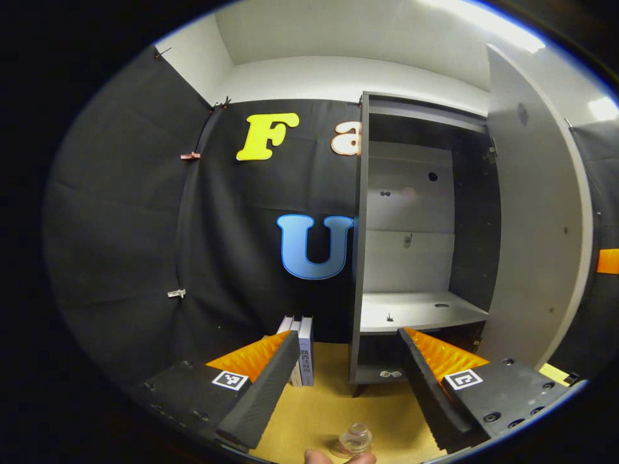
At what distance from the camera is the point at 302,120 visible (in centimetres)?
91.9

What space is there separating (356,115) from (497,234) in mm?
937

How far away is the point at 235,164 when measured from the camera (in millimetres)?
908

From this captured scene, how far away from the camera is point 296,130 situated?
2.989 feet

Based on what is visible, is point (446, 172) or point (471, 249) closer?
point (471, 249)

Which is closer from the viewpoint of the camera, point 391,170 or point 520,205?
point 520,205

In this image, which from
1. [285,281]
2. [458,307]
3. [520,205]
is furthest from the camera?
[285,281]

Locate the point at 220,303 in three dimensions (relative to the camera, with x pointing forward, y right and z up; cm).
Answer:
(88.2, -44.7, -38.4)

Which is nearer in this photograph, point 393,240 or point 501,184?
point 501,184

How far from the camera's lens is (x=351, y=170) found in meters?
0.878

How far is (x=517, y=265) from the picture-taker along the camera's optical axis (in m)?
0.268

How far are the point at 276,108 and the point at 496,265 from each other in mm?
1233

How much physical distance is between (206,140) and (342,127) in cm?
71.3

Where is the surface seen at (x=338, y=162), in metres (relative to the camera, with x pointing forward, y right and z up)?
(0.887, 0.125, 0.360)

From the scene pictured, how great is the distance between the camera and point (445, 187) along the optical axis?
2.082ft

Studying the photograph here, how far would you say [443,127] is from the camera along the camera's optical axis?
0.411m

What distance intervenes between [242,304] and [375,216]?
0.734 metres

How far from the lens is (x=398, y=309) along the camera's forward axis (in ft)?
1.601

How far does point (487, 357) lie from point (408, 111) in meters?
0.763

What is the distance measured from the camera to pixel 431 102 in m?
0.377

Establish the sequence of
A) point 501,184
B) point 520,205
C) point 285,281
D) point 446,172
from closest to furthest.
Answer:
point 520,205 < point 501,184 < point 446,172 < point 285,281

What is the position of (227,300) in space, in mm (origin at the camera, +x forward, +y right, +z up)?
(888, -406, -364)

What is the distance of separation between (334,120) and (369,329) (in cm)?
103.9
